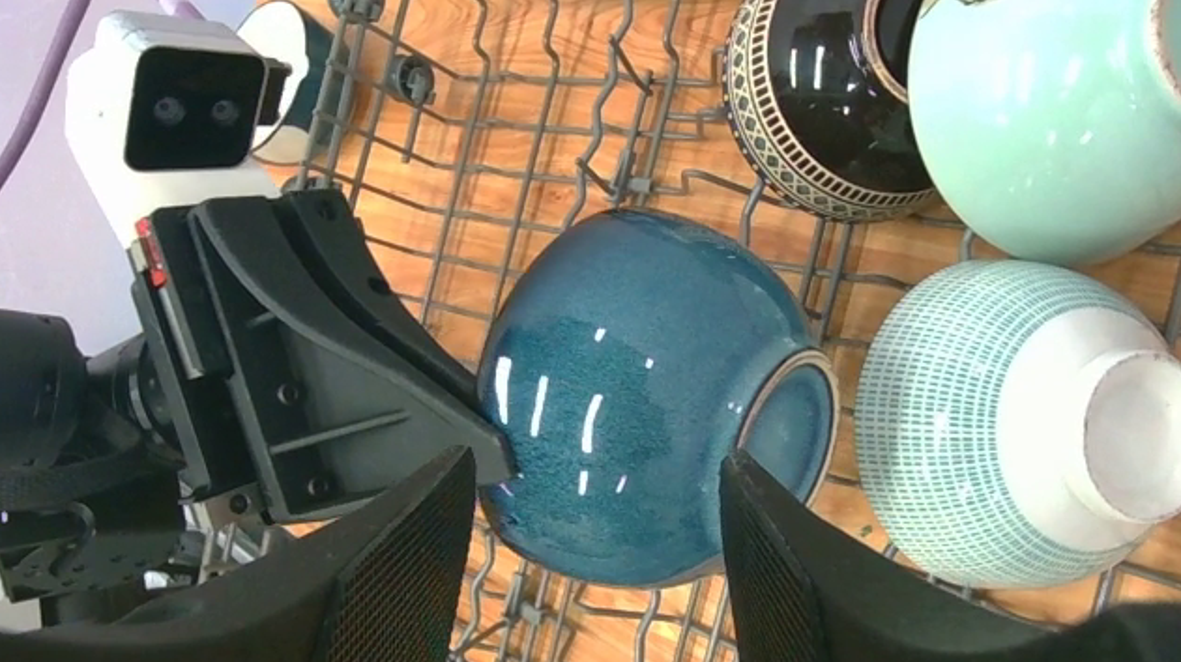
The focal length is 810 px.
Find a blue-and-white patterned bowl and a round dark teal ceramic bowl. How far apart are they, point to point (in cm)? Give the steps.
Blue-and-white patterned bowl: pixel (1034, 423), depth ≈ 22.1 cm
Round dark teal ceramic bowl: pixel (654, 363), depth ≈ 20.7 cm
Difference across the image ≈ 10.6 cm
Depth difference = 22.1 − 20.7 = 1.4 cm
Distance = √(difference across the image² + depth difference²) = √(10.6² + 1.4²) = 10.7 cm
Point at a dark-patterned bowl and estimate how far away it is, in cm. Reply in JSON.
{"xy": [818, 40], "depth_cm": 27.2}
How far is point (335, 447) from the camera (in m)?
0.245
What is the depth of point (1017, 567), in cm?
23.7
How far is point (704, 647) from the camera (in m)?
0.374
